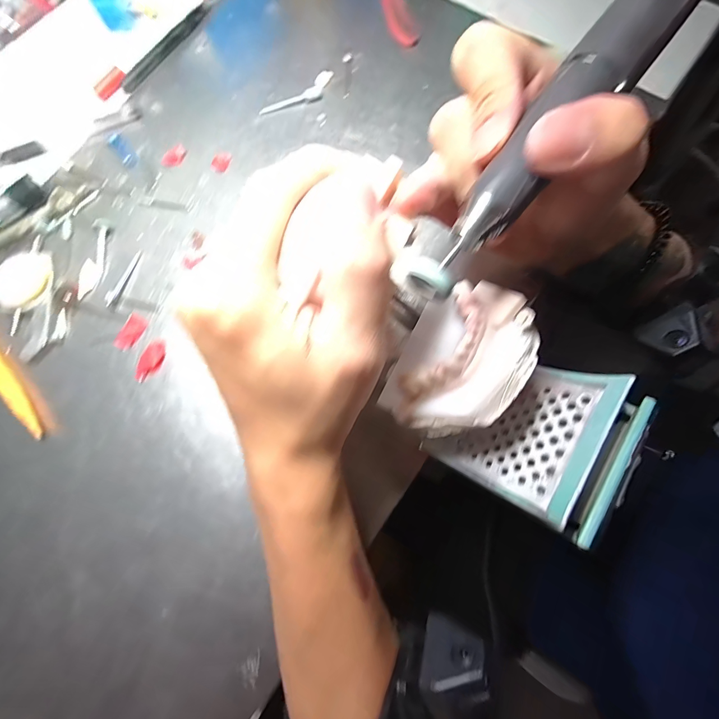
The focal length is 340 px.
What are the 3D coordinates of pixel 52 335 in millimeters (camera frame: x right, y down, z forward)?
(-211, -16, 236)

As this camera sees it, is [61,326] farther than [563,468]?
Yes

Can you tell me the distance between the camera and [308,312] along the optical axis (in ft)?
0.376

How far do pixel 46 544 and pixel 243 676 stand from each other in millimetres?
147

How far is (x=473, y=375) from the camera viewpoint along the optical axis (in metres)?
0.149

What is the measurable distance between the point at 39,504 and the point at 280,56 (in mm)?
380

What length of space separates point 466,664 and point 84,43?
0.504m

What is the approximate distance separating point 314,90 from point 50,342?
0.271 m

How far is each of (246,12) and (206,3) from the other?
37 millimetres

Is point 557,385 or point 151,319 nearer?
point 557,385

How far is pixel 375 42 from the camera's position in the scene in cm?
28.2

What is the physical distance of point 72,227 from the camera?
0.260 m

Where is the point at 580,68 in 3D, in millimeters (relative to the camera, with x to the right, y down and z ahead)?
(77, -101, 120)

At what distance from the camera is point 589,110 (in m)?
0.106

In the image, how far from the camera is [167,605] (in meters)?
0.204

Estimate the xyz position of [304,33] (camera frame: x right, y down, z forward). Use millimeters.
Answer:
(-47, -279, 294)

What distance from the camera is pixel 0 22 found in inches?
10.79

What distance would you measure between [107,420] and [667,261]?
38.1 centimetres

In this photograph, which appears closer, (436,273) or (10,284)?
(436,273)

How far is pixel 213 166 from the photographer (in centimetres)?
26.5

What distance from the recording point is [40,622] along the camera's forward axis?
0.673 feet

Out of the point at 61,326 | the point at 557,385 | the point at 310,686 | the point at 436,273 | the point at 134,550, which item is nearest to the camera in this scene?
the point at 436,273

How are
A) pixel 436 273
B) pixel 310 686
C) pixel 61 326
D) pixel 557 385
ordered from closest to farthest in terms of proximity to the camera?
pixel 436 273, pixel 310 686, pixel 557 385, pixel 61 326
